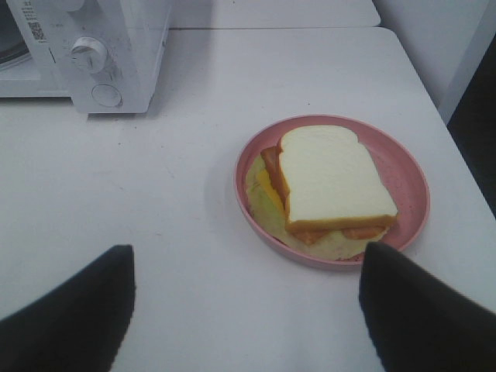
my fingertips and the pink plate near column 407, row 174, less than 24 centimetres apart? Answer yes or no. -> no
In the image, to point at the dials near column 90, row 54, up or down for the end effector? -> up
Horizontal alignment with the dials near column 90, row 54 requires moving which way, left or right? -> left
Is the dials near column 90, row 54 still farther away than 57 centimetres along the line the tool tip is pointing? Answer yes or no. -> no
